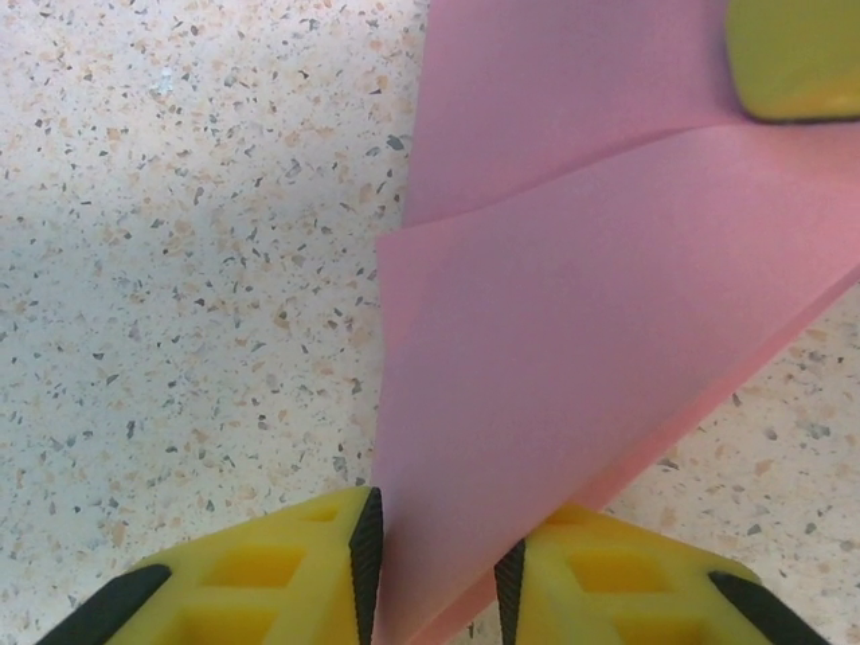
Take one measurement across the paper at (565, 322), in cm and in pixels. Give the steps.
Actual size ≈ 9.0 cm
Endpoints: (384, 322), (808, 322)
Size in pixels = 808 − 384 = 424 px
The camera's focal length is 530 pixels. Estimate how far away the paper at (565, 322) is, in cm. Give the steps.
Depth = focal length × actual size / size in pixels = 530 × 9.0 / 424 = 11.2 cm
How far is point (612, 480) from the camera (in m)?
0.106
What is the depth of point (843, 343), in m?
0.105
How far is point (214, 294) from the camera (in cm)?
13.2
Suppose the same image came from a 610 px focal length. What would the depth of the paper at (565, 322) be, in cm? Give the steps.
Depth = focal length × actual size / size in pixels = 610 × 9.0 / 424 = 12.9 cm
